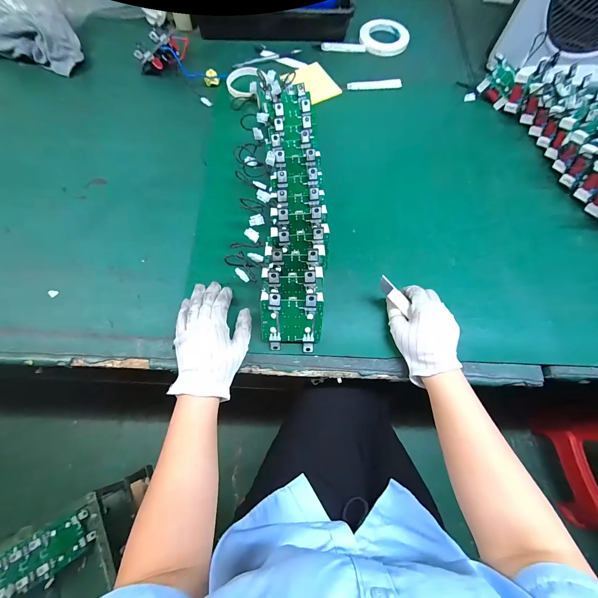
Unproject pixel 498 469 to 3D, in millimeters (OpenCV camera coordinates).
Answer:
(227, 194, 327)

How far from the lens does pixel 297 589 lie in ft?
0.753

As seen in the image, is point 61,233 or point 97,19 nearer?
point 61,233

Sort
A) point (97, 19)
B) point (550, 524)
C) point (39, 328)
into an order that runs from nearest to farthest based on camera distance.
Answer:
point (550, 524) < point (39, 328) < point (97, 19)

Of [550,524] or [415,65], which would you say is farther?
[415,65]

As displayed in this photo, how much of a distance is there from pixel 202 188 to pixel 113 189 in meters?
0.163

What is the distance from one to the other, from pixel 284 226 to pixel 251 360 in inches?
8.02

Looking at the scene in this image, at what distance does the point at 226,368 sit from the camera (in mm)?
387

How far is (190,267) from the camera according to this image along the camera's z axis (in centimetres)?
48.1

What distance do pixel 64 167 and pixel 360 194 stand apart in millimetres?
552

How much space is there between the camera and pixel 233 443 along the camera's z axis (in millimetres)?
1034

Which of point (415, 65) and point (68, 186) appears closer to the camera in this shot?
point (68, 186)

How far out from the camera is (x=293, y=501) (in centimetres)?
42.9

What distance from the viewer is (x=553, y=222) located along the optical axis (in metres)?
0.512

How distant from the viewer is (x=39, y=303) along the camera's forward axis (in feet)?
1.490

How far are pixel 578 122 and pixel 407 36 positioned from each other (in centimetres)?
43.9

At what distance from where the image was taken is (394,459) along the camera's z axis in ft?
1.708

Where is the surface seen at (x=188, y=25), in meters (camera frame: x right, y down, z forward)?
(-0.271, -0.669, 0.707)

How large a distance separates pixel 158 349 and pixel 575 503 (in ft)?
4.490

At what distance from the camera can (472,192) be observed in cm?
55.3

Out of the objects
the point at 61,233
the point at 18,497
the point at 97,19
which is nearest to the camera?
the point at 61,233

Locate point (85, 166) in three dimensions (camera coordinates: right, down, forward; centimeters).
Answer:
(-39.9, -24.8, 54.0)

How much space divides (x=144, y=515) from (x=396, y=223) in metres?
0.549
